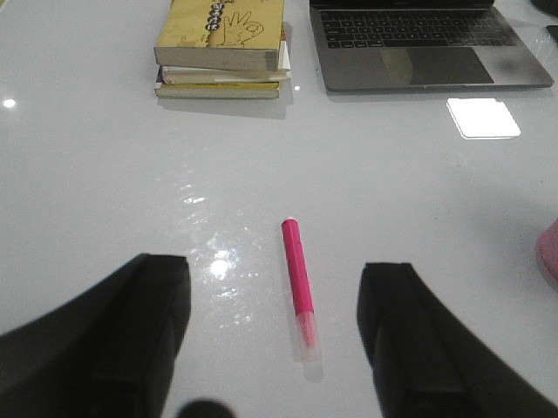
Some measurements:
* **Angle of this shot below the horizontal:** 53°
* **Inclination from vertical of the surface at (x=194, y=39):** 88°
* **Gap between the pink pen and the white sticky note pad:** 24.7 centimetres
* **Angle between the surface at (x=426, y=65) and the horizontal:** 1°
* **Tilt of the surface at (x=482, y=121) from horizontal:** 0°
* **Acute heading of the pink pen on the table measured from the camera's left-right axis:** 82°
